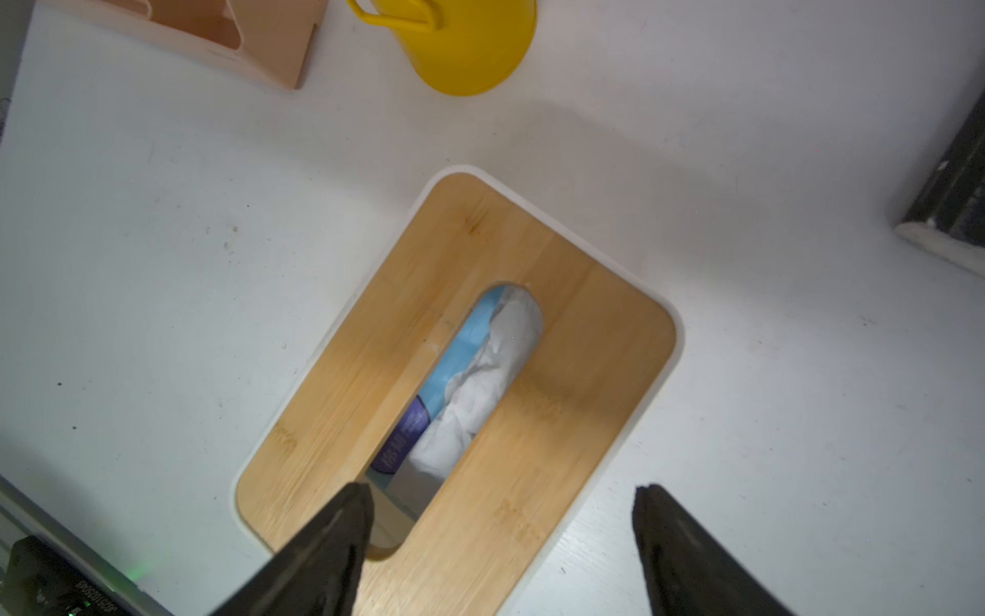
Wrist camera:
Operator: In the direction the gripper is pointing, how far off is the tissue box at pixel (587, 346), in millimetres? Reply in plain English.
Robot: 51 mm ahead.
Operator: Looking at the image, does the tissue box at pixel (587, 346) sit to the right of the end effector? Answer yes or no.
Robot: yes
